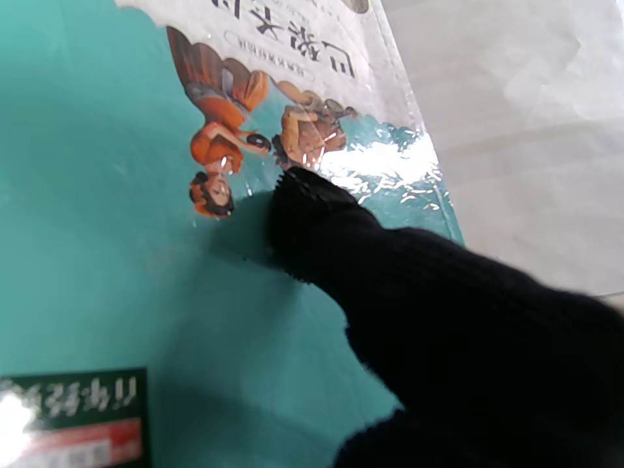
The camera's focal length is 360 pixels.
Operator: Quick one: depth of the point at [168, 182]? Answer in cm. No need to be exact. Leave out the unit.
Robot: 9
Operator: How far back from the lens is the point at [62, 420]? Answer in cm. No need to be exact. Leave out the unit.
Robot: 6
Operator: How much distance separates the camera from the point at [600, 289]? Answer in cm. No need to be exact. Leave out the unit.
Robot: 46
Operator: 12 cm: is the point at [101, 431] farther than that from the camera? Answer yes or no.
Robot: no
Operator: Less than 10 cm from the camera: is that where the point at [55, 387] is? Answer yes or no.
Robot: yes
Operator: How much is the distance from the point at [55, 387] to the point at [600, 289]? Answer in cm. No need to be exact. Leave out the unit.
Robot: 56
